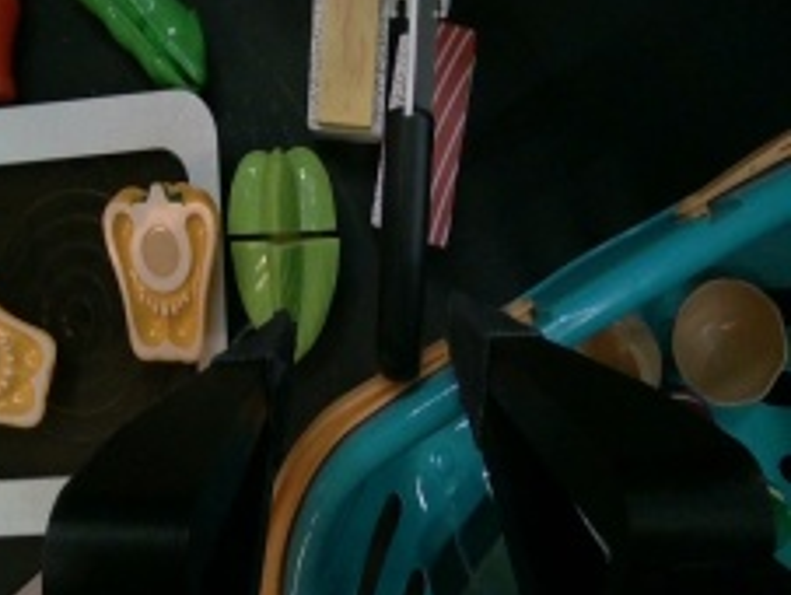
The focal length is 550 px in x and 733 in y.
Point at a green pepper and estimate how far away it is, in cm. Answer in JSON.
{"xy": [292, 222], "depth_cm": 25.4}
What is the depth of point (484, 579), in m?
0.248
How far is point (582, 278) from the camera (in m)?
0.160
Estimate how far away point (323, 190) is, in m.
0.260
